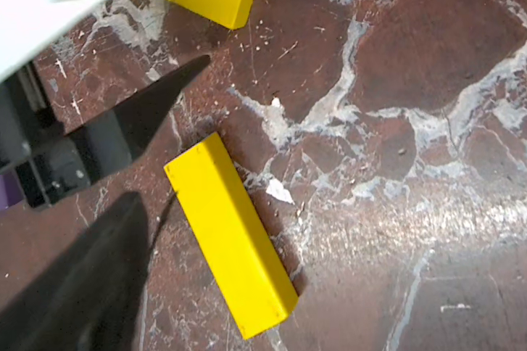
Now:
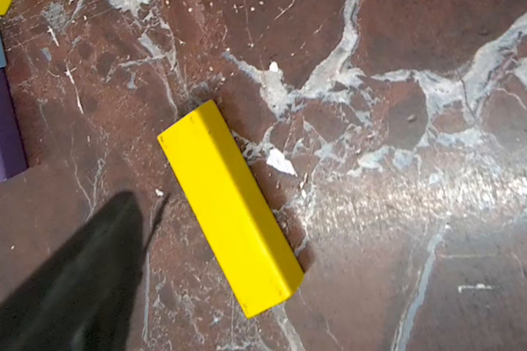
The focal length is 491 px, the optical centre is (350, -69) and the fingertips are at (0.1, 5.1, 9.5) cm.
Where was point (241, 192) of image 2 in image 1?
[242, 218]
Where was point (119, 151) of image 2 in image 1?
[122, 181]
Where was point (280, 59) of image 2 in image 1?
[282, 95]
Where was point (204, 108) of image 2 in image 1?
[209, 140]
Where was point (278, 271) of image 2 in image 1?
[276, 293]
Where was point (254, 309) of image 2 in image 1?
[250, 331]
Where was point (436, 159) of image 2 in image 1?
[422, 189]
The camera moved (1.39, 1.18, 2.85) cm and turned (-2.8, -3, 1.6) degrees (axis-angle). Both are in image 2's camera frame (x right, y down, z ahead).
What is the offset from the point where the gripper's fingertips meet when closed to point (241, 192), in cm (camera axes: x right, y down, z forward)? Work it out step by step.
In image 1: (242, 218)
Lens distortion: small
With the camera's turn undone = (242, 218) rotated by (2.8, 3, -1.6) degrees = (279, 187)
Disparity in x = 279 - 241 = 38 px
Pixels from centre = 279 - 350 = -71 px
Depth = (focal length * move right - pixels from centre * move ahead) / disparity = (491 * 1.39 - (-71) * 2.85) / 38 = (682.49 - (-202.35)) / 38 = 884.84 / 38 = 23.3 cm
Right of the camera ≈ -5.2 cm
Down from the camera ≈ 11.6 cm
From the fingertips = (right, down, depth) - fingertips = (-5.2, 11.6, 23.3) - (0.1, 5.1, 9.5) = (-5.3, 6.5, 13.8) cm
Between the fingers? no
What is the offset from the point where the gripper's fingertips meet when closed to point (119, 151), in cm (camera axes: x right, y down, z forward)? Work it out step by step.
In image 1: (122, 181)
Lens distortion: small
With the camera's turn undone = (122, 181) rotated by (2.8, 3, -1.6) degrees = (164, 152)
Disparity in x = 164 - 119 = 45 px
Pixels from centre = 164 - 350 = -186 px
Depth = (focal length * move right - pixels from centre * move ahead) / disparity = (491 * 1.39 - (-186) * 2.85) / 45 = (682.49 - (-530.1)) / 45 = 1212.59 / 45 = 26.9 cm
Right of the camera ≈ -12.7 cm
Down from the camera ≈ 11.3 cm
From the fingertips = (right, down, depth) - fingertips = (-12.7, 11.3, 26.9) - (0.1, 5.1, 9.5) = (-12.8, 6.2, 17.4) cm
Between the fingers? no
